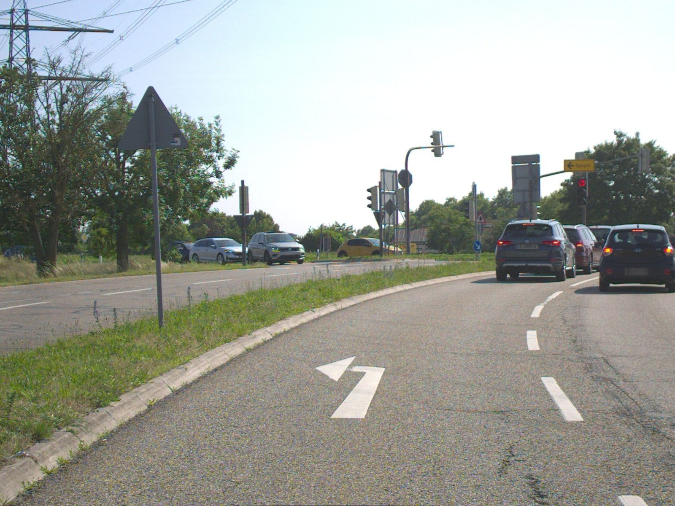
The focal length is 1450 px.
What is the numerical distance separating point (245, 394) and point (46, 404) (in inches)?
94.0

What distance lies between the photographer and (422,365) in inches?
587

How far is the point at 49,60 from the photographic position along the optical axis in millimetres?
41542

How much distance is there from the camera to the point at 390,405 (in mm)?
11601

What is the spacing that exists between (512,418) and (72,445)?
141 inches

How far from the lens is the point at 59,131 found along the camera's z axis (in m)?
40.2

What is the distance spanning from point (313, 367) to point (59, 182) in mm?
28384

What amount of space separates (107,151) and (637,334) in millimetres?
25953

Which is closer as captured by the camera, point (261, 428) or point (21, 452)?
point (21, 452)

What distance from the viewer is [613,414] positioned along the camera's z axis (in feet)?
37.0

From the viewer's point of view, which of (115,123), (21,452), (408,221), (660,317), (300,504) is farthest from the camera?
(408,221)

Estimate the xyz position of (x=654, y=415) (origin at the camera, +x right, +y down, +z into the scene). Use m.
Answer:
(2.50, 1.27, 11.42)

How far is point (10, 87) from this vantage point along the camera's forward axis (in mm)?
39680

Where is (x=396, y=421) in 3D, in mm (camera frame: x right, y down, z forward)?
(440, 1248, 10815)

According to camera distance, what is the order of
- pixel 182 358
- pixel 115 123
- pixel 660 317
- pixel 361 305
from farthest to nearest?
pixel 115 123, pixel 361 305, pixel 660 317, pixel 182 358

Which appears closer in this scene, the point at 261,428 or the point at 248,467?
the point at 248,467

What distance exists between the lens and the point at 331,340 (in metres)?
17.9

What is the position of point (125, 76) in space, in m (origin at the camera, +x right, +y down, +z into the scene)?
(-5.93, -4.92, 40.49)

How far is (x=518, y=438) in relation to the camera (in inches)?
395

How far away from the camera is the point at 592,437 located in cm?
1016

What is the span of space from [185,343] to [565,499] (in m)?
8.08

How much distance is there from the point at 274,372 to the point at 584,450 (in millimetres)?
5157

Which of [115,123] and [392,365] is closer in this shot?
[392,365]
